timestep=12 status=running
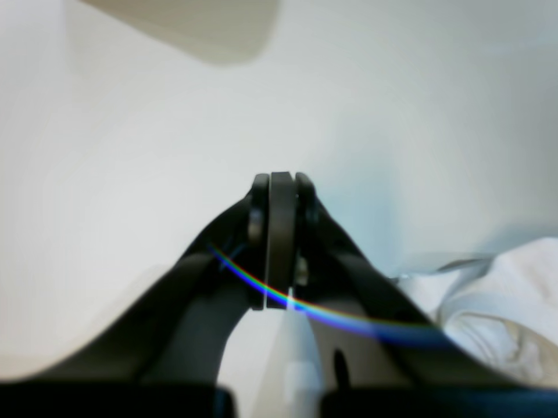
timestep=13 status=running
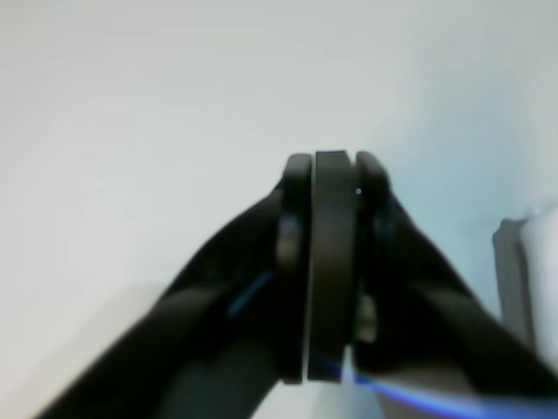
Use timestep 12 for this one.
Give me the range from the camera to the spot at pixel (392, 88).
Looks like 0.290 m.
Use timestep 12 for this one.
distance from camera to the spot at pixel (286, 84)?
0.273 m.
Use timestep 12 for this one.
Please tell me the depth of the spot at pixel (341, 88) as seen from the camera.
It's about 0.281 m away.
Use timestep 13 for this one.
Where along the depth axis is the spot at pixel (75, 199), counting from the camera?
Its depth is about 0.214 m.
